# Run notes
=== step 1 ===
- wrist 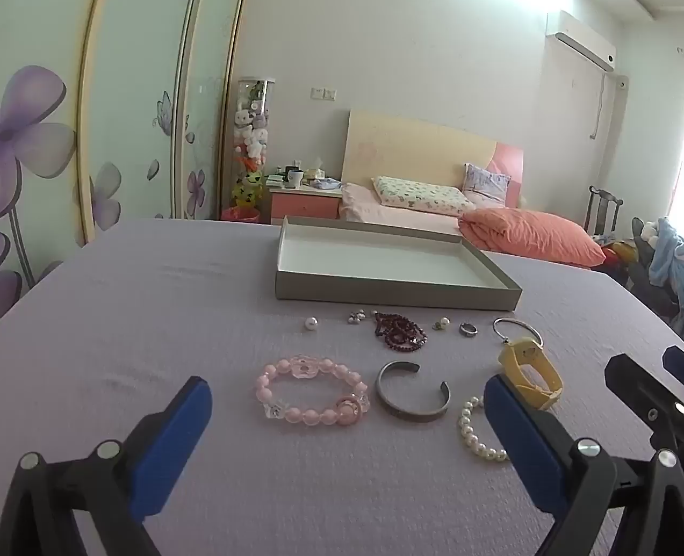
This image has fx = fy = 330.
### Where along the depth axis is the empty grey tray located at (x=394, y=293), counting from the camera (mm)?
382 mm

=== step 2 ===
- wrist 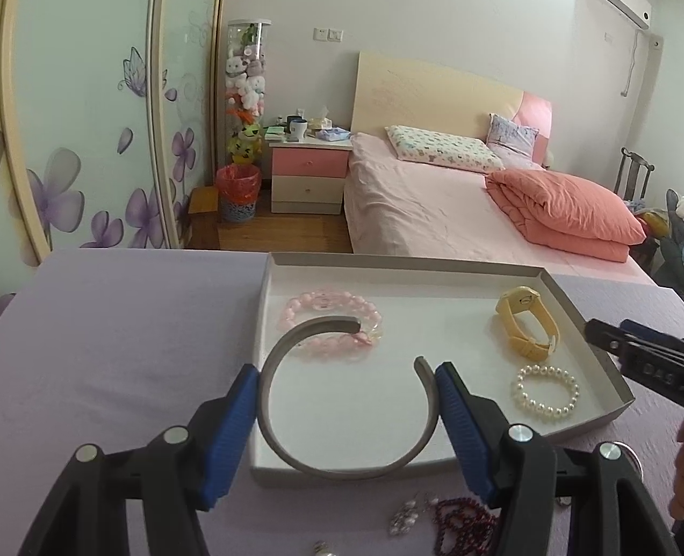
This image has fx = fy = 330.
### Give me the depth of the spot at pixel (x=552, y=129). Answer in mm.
2015 mm

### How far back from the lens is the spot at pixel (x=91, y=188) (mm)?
754 mm

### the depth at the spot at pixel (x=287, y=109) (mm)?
1893 mm

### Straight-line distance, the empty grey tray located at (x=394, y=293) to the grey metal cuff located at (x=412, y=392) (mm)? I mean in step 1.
140 mm

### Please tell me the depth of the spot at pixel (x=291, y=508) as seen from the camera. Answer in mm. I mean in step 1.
162 mm

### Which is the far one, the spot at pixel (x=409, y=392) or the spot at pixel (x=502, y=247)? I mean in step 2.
the spot at pixel (x=502, y=247)

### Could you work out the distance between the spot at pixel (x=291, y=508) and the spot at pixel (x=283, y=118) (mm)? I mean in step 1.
2382 mm

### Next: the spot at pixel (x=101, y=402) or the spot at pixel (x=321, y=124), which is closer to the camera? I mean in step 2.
the spot at pixel (x=101, y=402)

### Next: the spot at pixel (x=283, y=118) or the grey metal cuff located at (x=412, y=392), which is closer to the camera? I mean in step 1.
the grey metal cuff located at (x=412, y=392)

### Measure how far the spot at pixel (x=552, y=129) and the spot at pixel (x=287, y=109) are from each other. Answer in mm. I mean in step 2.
2002 mm

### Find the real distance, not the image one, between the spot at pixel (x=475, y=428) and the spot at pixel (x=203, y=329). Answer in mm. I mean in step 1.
265 mm

